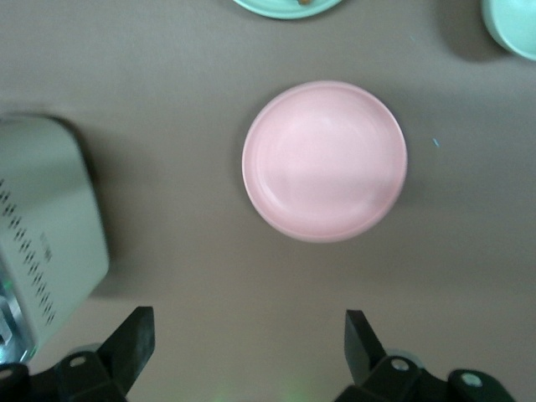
Starting at the pink plate at (324, 158) in the picture, would you move down or up to reach the blue plate at (286, 12)?
Up
Would moving right or moving left take the gripper toward the blue plate at (286, 12)?
Right
Is the pink plate at (324, 158) located left or right of the gripper in the camera view?
Right
